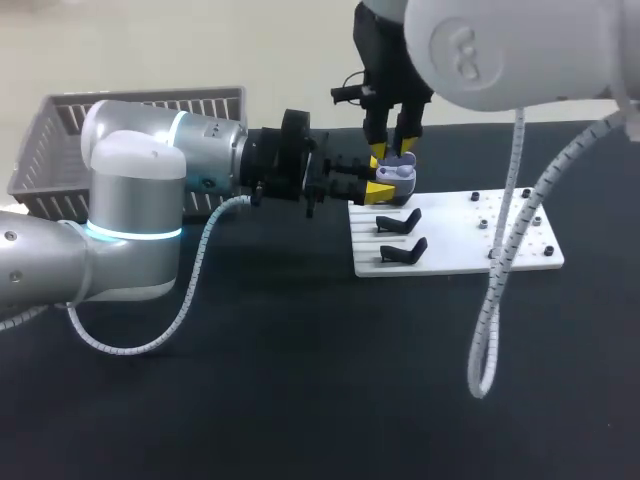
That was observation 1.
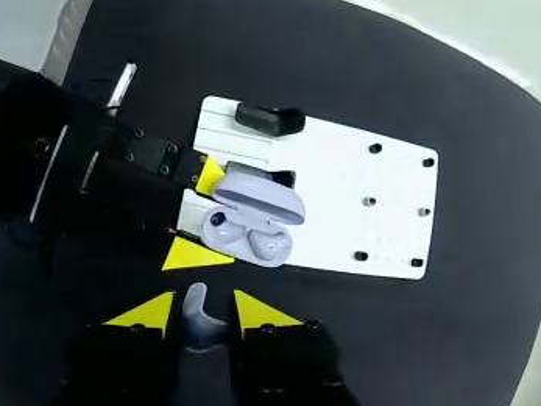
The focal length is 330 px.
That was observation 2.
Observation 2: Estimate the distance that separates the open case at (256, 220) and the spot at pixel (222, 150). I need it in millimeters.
179 mm
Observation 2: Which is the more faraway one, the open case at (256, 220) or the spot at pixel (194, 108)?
the spot at pixel (194, 108)
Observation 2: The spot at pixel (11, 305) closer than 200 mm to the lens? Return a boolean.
false
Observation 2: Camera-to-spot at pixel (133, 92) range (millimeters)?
319 mm
